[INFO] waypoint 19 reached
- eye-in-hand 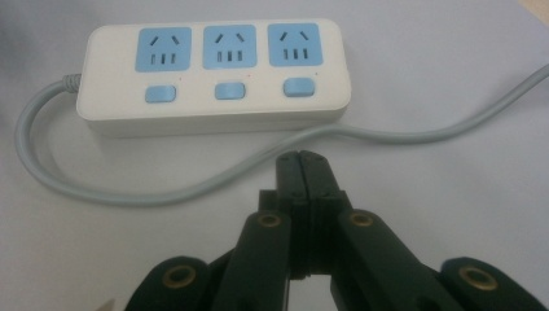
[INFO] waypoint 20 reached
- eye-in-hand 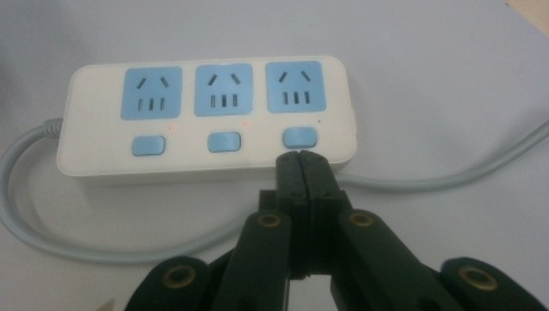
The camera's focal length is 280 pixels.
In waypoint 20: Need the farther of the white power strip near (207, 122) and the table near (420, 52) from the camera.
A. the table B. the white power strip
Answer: A.
